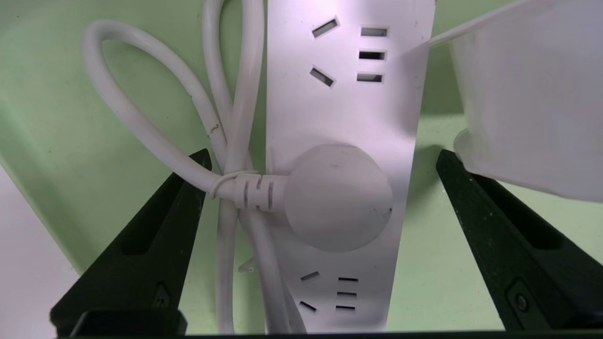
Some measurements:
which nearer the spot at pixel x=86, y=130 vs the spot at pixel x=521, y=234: the spot at pixel x=521, y=234
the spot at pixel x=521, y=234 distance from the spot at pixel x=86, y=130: 166mm
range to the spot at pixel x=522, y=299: 75mm
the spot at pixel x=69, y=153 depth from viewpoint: 139mm
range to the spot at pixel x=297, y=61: 91mm
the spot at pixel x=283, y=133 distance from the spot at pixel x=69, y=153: 110mm
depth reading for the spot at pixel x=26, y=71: 129mm
